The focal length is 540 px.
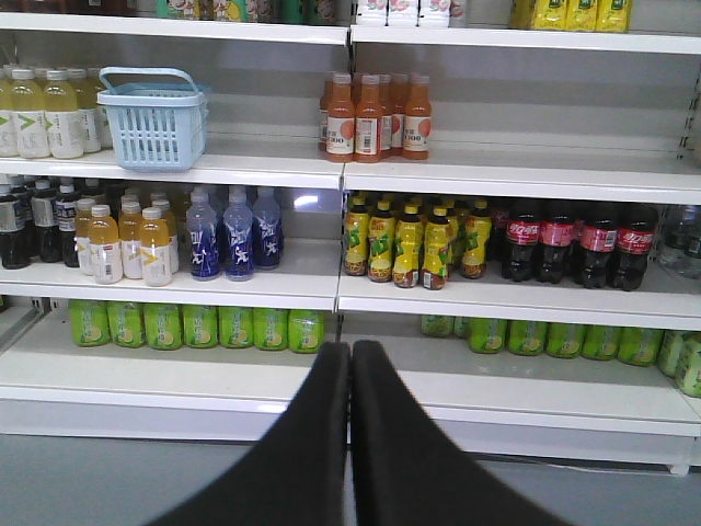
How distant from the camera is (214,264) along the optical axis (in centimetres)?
120.9

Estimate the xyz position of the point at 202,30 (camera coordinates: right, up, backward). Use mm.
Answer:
(-287, 429, -1073)

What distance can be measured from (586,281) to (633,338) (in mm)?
231

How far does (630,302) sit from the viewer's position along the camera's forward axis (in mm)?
1179

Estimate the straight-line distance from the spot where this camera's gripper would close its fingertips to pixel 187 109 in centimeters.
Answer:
108.6

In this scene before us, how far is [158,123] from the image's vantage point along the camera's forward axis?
1.106 m

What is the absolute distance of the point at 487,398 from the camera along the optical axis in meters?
1.234

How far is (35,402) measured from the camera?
136.4 cm

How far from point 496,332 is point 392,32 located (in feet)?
2.441

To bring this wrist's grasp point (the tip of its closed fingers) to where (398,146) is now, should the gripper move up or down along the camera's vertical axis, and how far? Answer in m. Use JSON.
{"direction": "up", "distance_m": 0.250}

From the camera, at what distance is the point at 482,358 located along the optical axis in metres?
1.346

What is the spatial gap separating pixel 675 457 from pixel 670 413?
0.122m

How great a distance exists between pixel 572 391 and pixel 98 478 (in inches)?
43.99

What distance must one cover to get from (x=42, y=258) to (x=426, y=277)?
0.988m

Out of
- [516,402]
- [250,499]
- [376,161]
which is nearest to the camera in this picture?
[250,499]

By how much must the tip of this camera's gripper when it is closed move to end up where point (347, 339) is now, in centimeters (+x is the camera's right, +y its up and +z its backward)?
(-0.1, -21.3, -131.8)

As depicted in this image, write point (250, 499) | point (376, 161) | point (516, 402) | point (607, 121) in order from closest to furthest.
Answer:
point (250, 499), point (376, 161), point (516, 402), point (607, 121)

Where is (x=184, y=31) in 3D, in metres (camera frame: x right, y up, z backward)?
(-0.321, 0.425, -1.069)

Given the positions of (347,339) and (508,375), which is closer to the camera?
(508,375)

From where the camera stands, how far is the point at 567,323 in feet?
4.319

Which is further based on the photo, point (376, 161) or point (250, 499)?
point (376, 161)

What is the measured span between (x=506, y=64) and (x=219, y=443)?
1.126 m

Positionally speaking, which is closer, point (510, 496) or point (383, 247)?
point (510, 496)

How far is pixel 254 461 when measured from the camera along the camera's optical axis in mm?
72

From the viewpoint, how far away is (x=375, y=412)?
92 millimetres

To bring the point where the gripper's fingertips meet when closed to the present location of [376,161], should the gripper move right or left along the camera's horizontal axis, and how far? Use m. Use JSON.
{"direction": "right", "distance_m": 0.058}

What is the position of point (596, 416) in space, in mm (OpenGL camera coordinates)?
(548, -374, -1205)
